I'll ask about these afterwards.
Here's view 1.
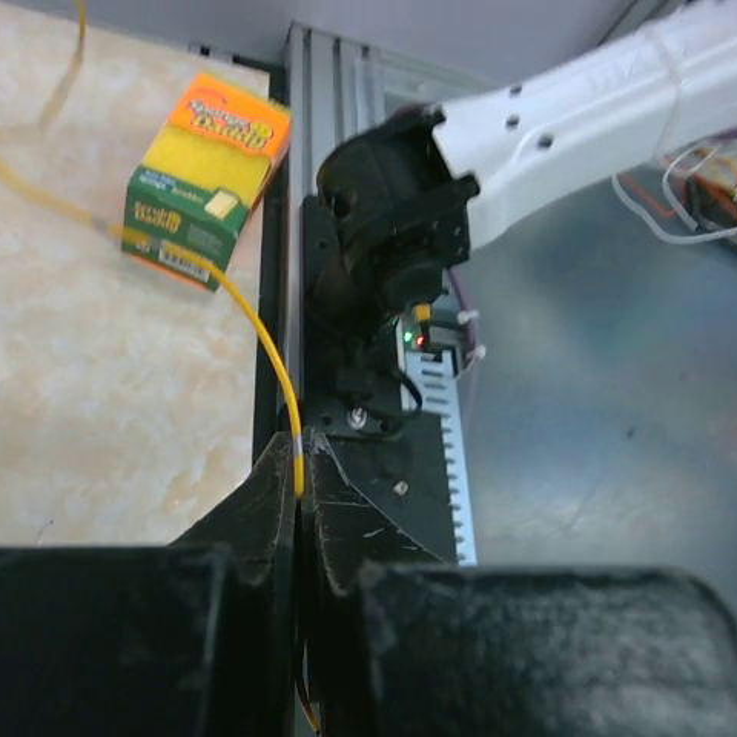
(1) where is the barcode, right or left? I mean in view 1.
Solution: Left.
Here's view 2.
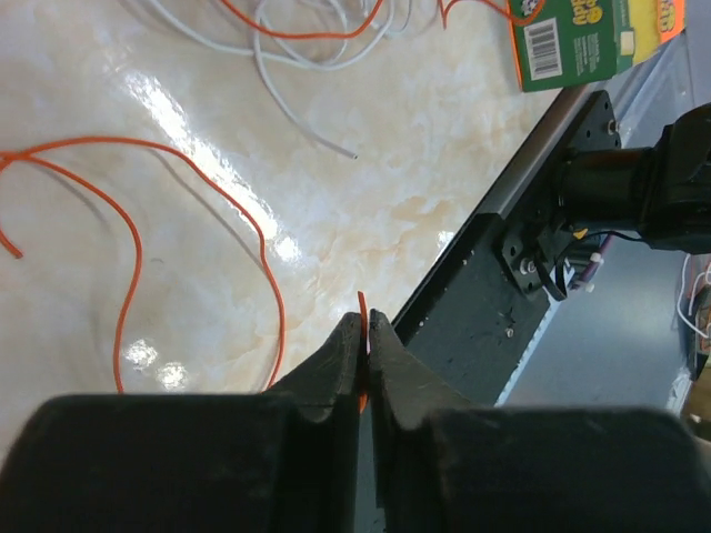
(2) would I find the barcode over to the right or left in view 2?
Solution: Right.
